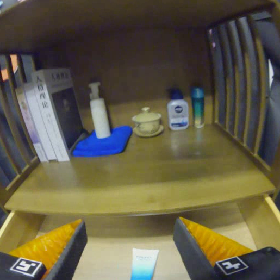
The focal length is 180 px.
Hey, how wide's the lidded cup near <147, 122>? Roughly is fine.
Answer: 7 centimetres
